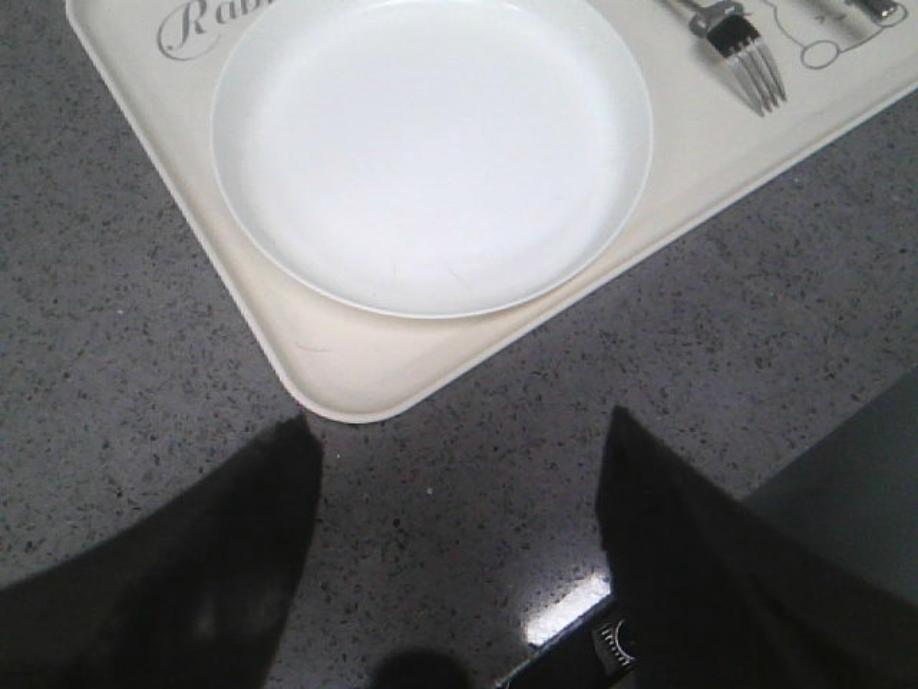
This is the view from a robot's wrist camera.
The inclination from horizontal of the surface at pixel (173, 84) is 1°.
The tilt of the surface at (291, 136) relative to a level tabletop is 2°.
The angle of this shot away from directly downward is 20°.
